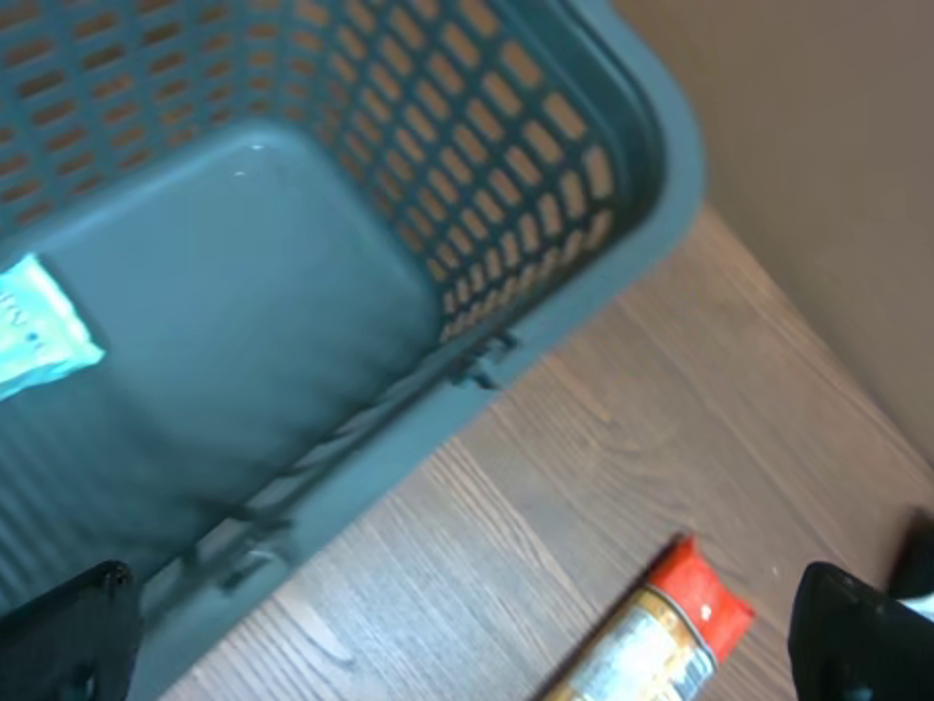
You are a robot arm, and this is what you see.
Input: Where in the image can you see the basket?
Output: (272, 304)
